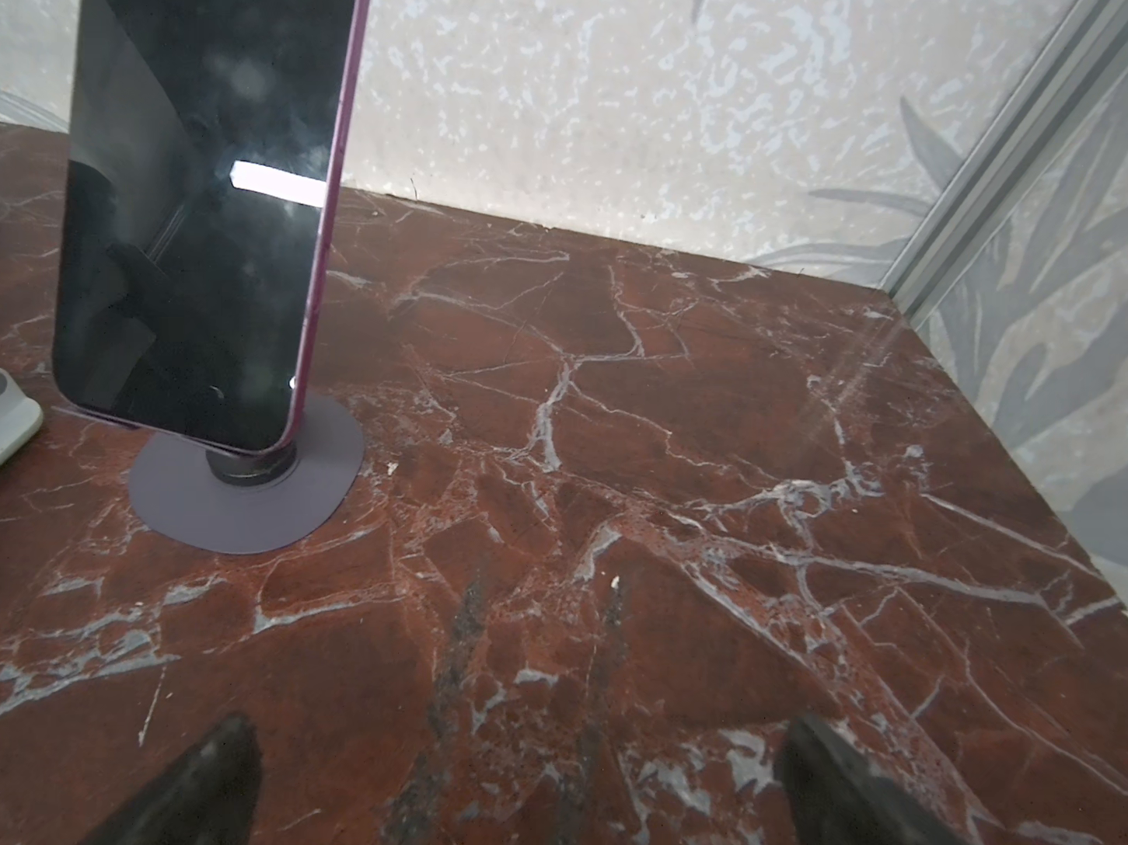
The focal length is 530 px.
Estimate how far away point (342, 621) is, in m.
0.179
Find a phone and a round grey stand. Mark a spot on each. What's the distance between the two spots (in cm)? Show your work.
Phone: pixel (218, 60), depth ≈ 13.8 cm
Round grey stand: pixel (208, 514), depth ≈ 19.6 cm
Gap across the image ≈ 12.5 cm
Depth gap = 19.6 − 13.8 = 5.8 cm
Total distance = √(gap across the image² + depth gap²) = √(12.5² + 5.8²) = 13.8 cm
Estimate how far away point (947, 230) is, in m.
0.400
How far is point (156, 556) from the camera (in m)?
0.184
